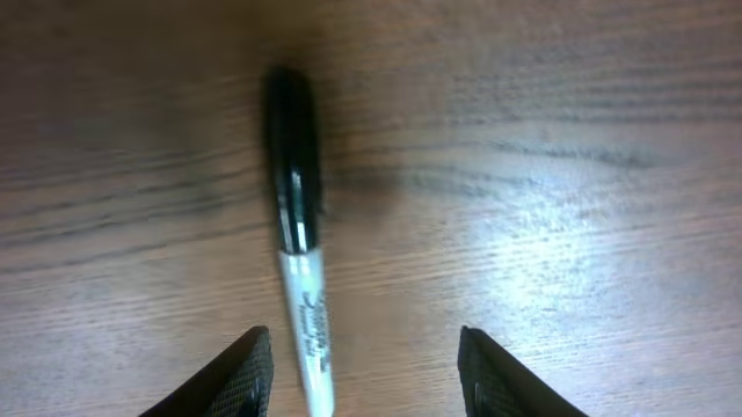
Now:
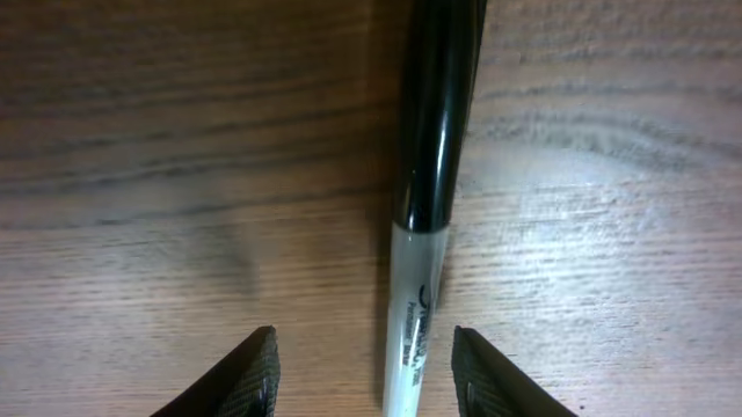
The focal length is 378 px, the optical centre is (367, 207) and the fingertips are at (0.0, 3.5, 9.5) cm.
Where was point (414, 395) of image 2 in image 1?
[326, 382]
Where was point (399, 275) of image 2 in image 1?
[292, 286]
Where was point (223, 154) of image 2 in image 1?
[152, 207]
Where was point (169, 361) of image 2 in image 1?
[131, 373]
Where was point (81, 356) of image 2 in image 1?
[57, 375]
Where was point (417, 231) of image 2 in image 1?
[296, 254]
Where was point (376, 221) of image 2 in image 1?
[274, 247]
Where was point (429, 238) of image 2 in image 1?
[305, 258]
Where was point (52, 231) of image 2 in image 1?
[29, 272]
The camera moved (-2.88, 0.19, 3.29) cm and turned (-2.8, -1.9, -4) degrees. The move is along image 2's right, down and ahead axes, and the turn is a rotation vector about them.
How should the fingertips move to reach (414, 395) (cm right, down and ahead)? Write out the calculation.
In image 1: (326, 382)
Lens distortion: small
With the camera's turn undone = (326, 382) rotated by (2.8, 1.9, 4) degrees = (328, 357)
Parallax in x = 328 - 414 = -86 px
Pixels from centre = 328 - 367 = -39 px
Depth = (focal length * move right - pixels from centre * move ahead) / parallax = (378 * (-2.88) - (-39) * 3.29) / (-86) = (-1088.64 - (-128.31)) / (-86) = -960.33 / (-86) = 11.2 cm
Right of the camera = (x - centre x) * depth / focal length = (414 - 367) * 11.2 / 378 = 1.4 cm
Down from the camera = (y - centre y) * depth / focal length = (395 - 207) * 11.2 / 378 = 5.6 cm
From the fingertips = (right, down, depth) - fingertips = (1.4, 5.6, 11.2) - (0.0, 3.5, 9.5) = (1.4, 2.1, 1.7) cm
Between the fingers? no
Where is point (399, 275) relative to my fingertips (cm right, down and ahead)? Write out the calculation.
In image 1: (292, 286)
Lens distortion: small
With the camera's turn undone = (292, 286) rotated by (2.8, 1.9, 4) degrees = (301, 262)
Parallax in x = 301 - 399 = -98 px
Pixels from centre = 301 - 367 = -66 px
Depth = (focal length * move right - pixels from centre * move ahead) / parallax = (378 * (-2.88) - (-66) * 3.29) / (-98) = (-1088.64 - (-217.14)) / (-98) = -871.5 / (-98) = 8.9 cm
Right of the camera = (x - centre x) * depth / focal length = (399 - 367) * 8.9 / 378 = 0.8 cm
Down from the camera = (y - centre y) * depth / focal length = (275 - 207) * 8.9 / 378 = 1.6 cm
From the fingertips = (right, down, depth) - fingertips = (0.8, 1.6, 8.9) - (0.0, 3.5, 9.5) = (0.8, -1.9, -0.6) cm
Between the fingers? no
